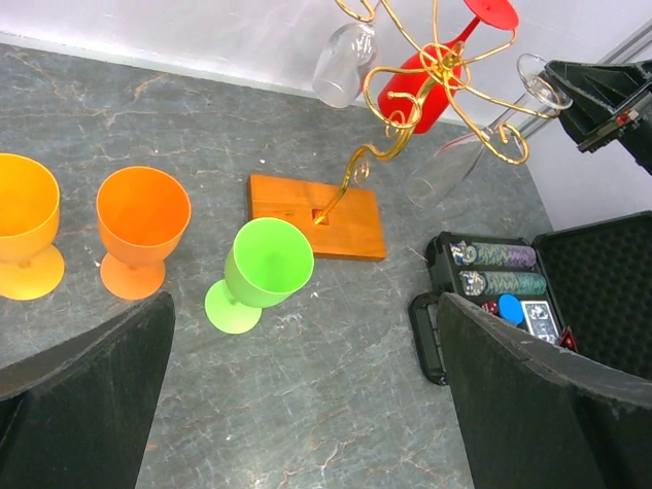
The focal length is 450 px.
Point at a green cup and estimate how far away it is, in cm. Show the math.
Pixel: (269, 263)
Opposite edges: (231, 247), (277, 303)
Apparent size = √((277 − 231)² + (303 − 247)²) = 72 px
True size ≈ 7.2 cm
Depth = focal length × true size ÷ apparent size = 450 × 7.2 ÷ 72 = 45.0 cm
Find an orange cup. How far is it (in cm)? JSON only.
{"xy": [144, 206], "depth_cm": 45.9}
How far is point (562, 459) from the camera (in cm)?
7.6
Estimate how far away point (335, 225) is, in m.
0.676
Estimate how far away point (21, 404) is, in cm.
6.9
